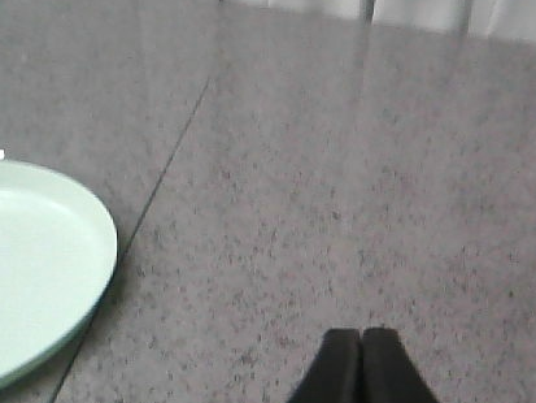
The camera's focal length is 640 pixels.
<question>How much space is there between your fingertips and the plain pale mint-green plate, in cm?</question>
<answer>Approximately 32.8 cm</answer>
